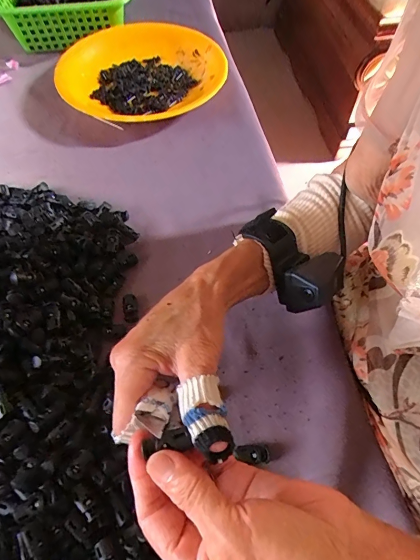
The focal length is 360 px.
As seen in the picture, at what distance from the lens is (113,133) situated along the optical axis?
0.519 meters

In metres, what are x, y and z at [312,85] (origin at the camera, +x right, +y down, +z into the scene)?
(0.353, -0.667, 1.247)

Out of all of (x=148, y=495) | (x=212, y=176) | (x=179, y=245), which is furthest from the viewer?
(x=212, y=176)

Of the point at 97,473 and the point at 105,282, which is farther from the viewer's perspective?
the point at 105,282

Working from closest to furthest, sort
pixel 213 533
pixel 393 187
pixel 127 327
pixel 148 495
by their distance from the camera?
pixel 213 533 < pixel 148 495 < pixel 393 187 < pixel 127 327

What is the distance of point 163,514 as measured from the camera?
7.41 inches

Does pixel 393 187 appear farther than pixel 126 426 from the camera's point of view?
Yes

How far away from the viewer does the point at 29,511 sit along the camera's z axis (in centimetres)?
24.8

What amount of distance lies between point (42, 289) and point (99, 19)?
49.7cm

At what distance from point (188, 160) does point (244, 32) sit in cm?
138.3

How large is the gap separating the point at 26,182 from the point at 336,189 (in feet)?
1.235

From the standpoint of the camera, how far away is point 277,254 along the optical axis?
300 mm

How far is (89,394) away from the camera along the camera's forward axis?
0.309 m

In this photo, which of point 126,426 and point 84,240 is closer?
point 126,426

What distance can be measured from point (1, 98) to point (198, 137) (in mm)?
319

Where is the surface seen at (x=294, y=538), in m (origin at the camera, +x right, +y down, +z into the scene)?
(0.037, 0.113, 0.158)

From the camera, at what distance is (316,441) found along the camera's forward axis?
0.300 m

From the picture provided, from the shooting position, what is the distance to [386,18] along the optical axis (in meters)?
0.851

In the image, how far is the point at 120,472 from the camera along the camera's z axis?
277mm

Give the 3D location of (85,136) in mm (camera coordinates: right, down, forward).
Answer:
(-176, -203, 514)

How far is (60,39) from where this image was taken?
608mm

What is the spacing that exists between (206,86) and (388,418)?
49.6cm

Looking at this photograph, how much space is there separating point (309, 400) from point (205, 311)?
0.154 m
